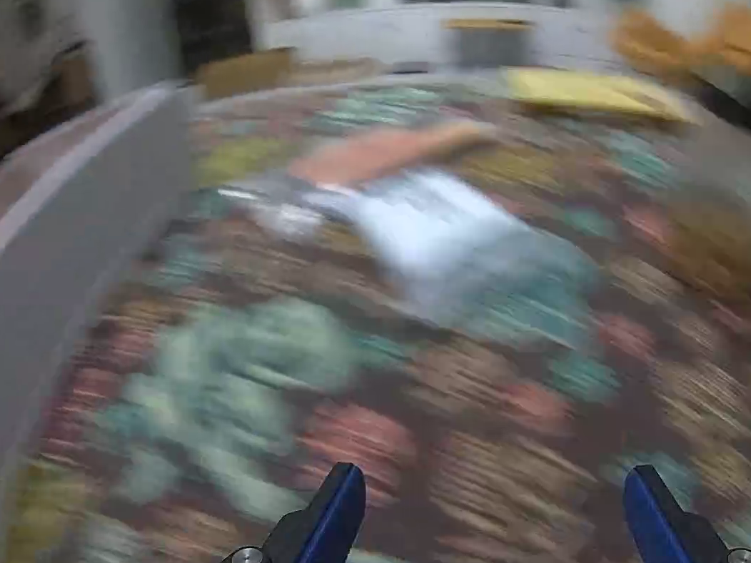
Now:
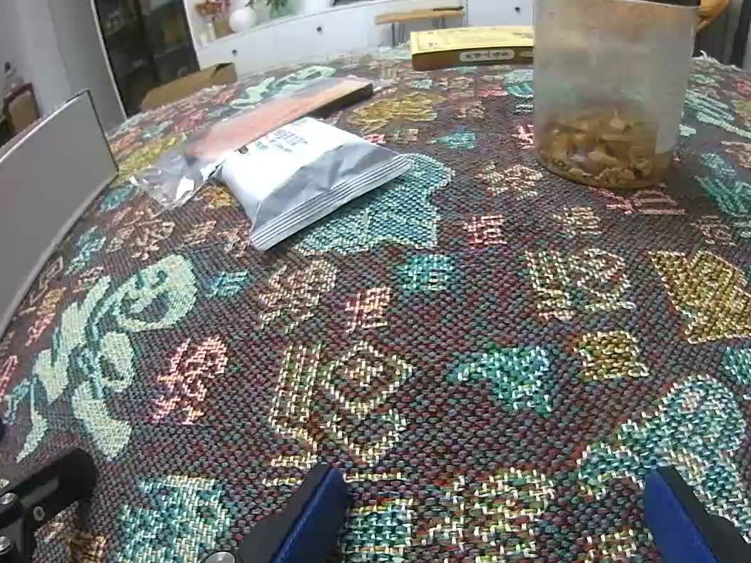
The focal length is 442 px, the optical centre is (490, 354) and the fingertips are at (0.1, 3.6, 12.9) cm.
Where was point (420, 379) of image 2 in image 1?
[577, 476]
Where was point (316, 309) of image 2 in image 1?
[471, 393]
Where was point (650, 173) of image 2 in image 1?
out of view
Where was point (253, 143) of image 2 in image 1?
[373, 182]
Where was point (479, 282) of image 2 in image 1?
[622, 390]
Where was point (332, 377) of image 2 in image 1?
[495, 466]
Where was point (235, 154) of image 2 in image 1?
[354, 192]
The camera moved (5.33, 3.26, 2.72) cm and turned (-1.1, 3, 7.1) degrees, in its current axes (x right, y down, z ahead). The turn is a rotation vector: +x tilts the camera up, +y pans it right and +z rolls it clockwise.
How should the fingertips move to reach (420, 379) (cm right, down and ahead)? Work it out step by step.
Match in image 1: (577, 476)
Lens distortion: small
Corrected for the turn = (577, 476) rotated by (1.1, -3, -7.1) degrees = (567, 456)
Parallax in x = 567 - 420 = 147 px
Pixels from centre = 567 - 490 = 77 px
Depth = (focal length × move right - pixels from centre × move ahead) / parallax = (442 × 5.33 - 77 × 2.72) / 147 = (2355.86 - 209.44) / 147 = 2146.42 / 147 = 14.6 cm
Right of the camera = (x - centre x) × depth / focal length = (420 - 490) × 14.6 / 442 = -2.3 cm
Down from the camera = (y - centre y) × depth / focal length = (379 - 354) × 14.6 / 442 = 0.8 cm
Offset = (right, down, depth) - fingertips = (-2.3, 0.8, 14.6) - (0.1, 3.6, 12.9) = (-2.4, -2.8, 1.7) cm
Between the fingers? no
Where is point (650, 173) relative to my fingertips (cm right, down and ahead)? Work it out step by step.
Match in image 1: out of view, so can't triangulate
Depth by eye ≈ 20.6 cm
Right of the camera ≈ 8.4 cm
Down from the camera ≈ -9.5 cm
Offset = (right, down, depth) - fingertips = (8.4, -9.5, 20.6) - (0.1, 3.6, 12.9) = (8.3, -13.1, 7.7) cm
Between the fingers? no
